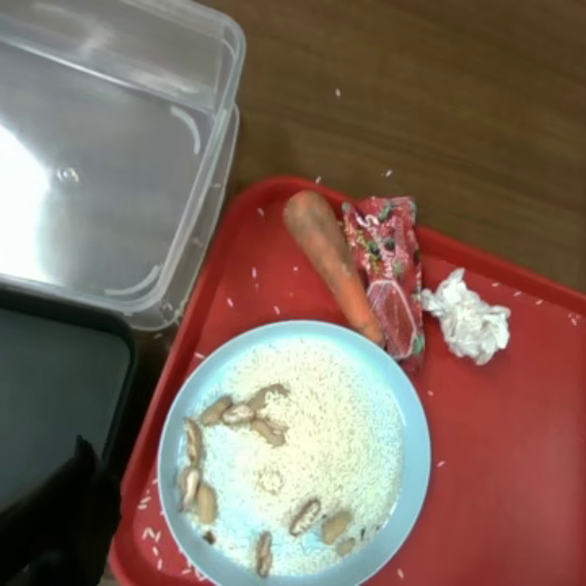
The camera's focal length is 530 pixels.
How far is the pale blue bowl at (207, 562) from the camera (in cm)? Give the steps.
True size ~ 18.6 cm
Edges: (158, 453), (430, 453)
Size in the image = 430 - 158 = 272 px
Depth = focal length * true size / size in the image = 530 * 18.6 / 272 = 36.2 cm
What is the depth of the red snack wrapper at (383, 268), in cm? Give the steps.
True size ~ 11.9 cm
Edges: (378, 198), (391, 356)
Size in the image = sqrt((391 - 378)**2 + (356 - 198)**2) = 159 px
Depth = focal length * true size / size in the image = 530 * 11.9 / 159 = 39.7 cm
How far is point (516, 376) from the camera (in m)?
0.433
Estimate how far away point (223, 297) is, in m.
0.376
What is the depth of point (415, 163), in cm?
44.4
